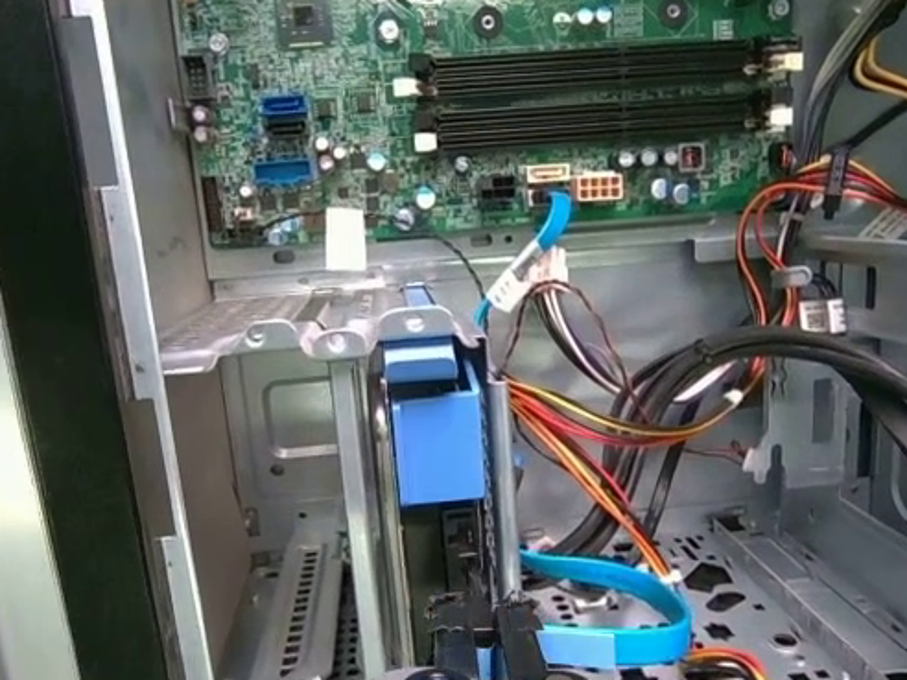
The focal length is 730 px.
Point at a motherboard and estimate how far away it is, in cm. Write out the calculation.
Position in the image: (419, 69)
Edge pixels: (185, 79), (786, 79)
Apparent size = 786 - 185 = 601 px
Real size ≈ 24.2 cm
Distance = focal length × real size / apparent size = 730 × 24.2 / 601 = 29.4 cm
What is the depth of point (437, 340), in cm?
16.9
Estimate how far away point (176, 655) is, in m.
0.167
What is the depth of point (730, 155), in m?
0.306
